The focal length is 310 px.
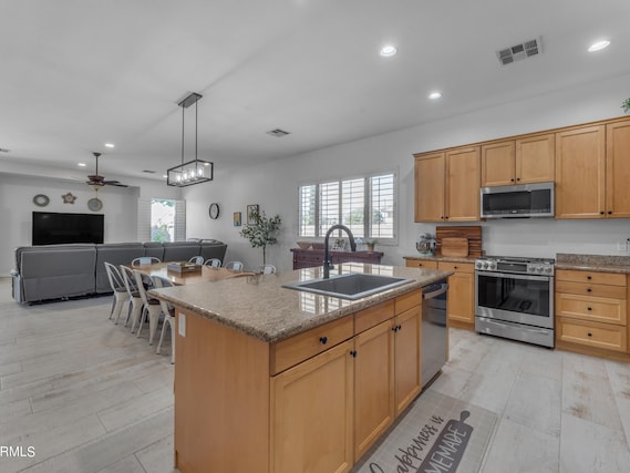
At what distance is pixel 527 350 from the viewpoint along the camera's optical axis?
10.8ft

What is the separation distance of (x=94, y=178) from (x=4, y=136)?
1.44 m

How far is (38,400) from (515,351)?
4.29m

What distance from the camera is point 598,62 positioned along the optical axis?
307 cm

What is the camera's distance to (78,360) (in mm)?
2952

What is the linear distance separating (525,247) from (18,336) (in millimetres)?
6258

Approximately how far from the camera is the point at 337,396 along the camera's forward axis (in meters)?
1.44

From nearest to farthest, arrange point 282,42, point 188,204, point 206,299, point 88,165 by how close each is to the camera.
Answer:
1. point 206,299
2. point 282,42
3. point 88,165
4. point 188,204

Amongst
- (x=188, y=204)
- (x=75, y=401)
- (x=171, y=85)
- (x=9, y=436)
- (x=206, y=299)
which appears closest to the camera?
(x=206, y=299)

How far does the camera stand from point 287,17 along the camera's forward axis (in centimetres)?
240

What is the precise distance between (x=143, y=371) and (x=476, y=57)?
4.29 metres

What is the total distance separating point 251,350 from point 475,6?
2832 mm

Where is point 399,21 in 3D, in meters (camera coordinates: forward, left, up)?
(2.47, -0.67, 1.72)

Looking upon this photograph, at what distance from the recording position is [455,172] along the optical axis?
413 cm

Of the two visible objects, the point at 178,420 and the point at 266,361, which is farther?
the point at 178,420

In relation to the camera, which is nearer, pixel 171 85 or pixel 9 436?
pixel 9 436

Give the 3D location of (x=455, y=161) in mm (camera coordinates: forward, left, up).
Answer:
(4126, -1874, 1004)

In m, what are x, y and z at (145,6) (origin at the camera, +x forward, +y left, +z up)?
(2.27, 1.26, 1.72)

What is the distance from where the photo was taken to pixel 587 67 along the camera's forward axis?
315 cm

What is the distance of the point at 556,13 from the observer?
239 centimetres

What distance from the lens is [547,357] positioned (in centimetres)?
312

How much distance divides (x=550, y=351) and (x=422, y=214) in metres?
2.14

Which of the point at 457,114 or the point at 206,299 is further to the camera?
the point at 457,114
